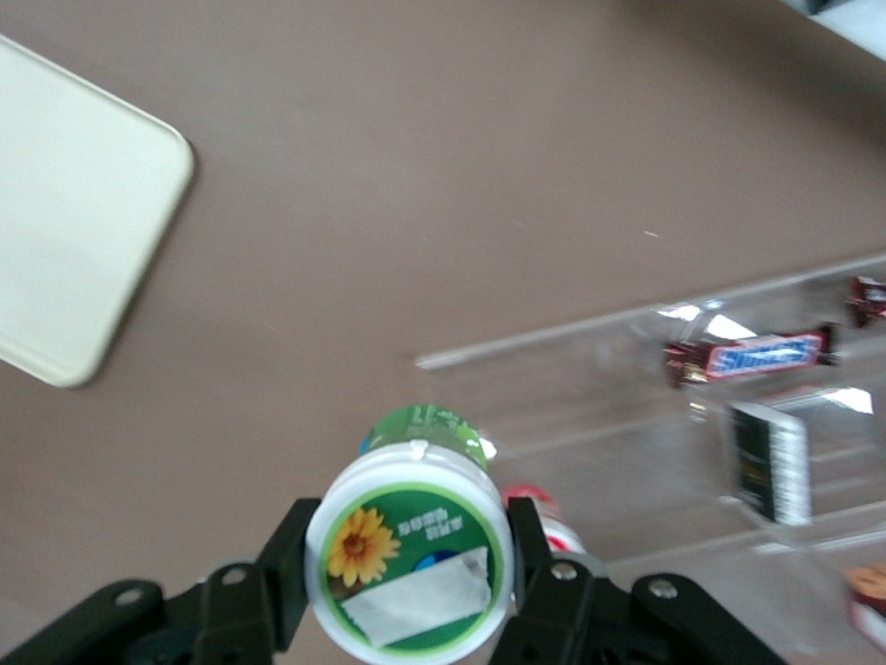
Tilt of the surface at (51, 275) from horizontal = 0°
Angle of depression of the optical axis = 87°
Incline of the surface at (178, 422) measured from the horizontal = 0°
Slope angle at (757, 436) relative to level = 86°
